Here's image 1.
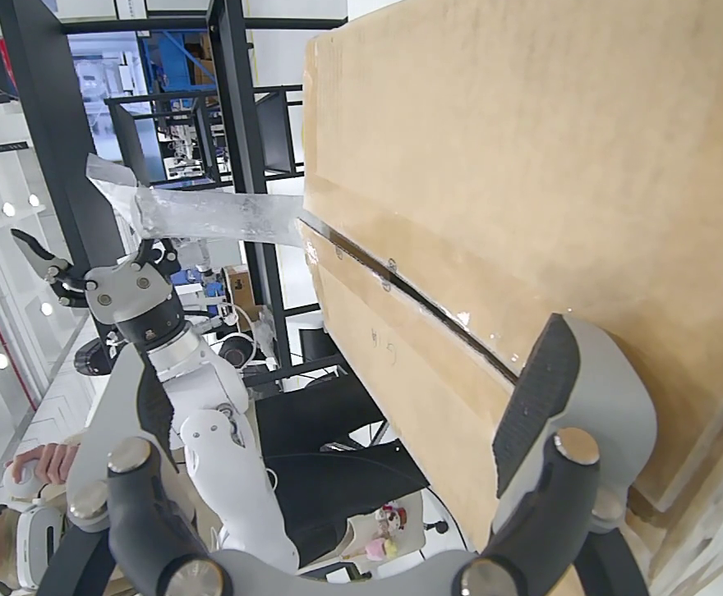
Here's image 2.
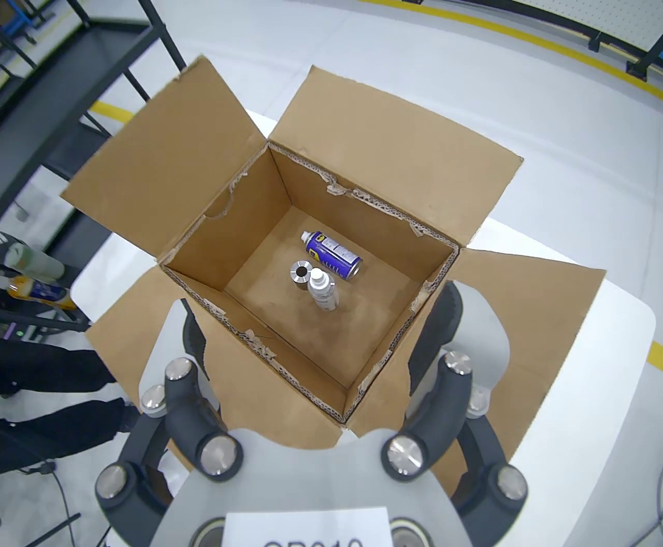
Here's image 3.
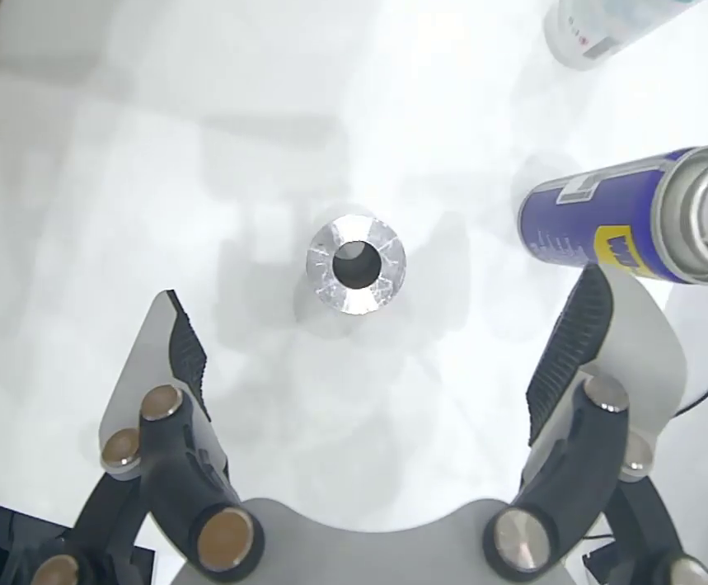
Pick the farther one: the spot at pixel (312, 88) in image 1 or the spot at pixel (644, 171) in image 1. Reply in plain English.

The spot at pixel (312, 88) in image 1 is further away.

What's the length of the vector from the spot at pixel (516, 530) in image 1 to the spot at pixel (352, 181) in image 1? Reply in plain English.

~0.19 metres

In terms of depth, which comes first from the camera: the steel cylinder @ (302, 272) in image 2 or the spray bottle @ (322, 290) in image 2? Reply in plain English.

The spray bottle, it seems.

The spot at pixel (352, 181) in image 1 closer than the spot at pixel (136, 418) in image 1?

no

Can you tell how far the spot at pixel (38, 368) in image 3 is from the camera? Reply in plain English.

It's 0.21 metres away.

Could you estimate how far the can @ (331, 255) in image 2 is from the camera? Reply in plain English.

I'd estimate 0.41 metres.

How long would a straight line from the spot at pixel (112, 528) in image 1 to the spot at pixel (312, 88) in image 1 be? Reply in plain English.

About 0.27 metres, straight-line.

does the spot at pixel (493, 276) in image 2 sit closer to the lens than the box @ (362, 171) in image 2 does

yes

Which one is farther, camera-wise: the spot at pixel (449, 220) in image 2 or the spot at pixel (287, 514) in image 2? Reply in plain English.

Farther: the spot at pixel (449, 220) in image 2

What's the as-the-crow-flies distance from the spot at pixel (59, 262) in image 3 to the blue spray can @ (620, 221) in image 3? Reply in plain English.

The distance is about 0.24 metres.

